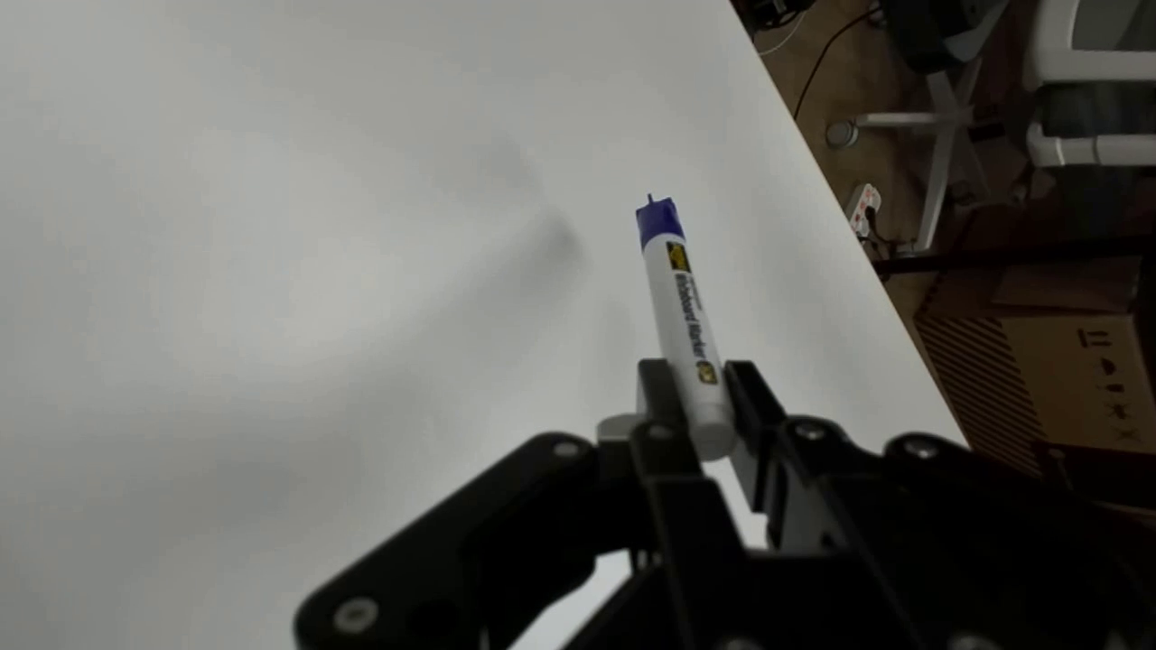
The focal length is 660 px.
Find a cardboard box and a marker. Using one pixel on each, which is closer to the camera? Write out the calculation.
Cardboard box: at (1052, 379), depth ≈ 175.5 cm
Marker: at (683, 308), depth ≈ 17.9 cm
Comparison: 17.9 < 175.5
Closer to the camera: marker
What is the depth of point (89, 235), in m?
0.190
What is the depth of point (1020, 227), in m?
1.894
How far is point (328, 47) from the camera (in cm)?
23.1
